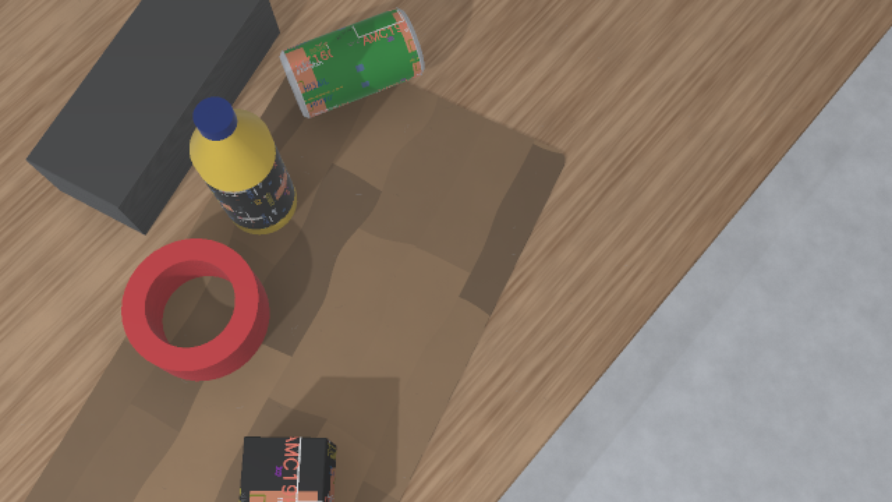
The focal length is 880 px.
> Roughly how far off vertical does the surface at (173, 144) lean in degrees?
0
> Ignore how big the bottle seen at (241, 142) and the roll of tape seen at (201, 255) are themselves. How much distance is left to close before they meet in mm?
28
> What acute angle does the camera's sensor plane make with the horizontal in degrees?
18
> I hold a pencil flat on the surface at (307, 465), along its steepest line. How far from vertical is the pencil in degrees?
90
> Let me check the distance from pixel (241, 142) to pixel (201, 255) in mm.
128
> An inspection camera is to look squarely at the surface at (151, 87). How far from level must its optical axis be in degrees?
90
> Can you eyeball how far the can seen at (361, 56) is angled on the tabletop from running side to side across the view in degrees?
23
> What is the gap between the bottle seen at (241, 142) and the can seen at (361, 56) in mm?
52
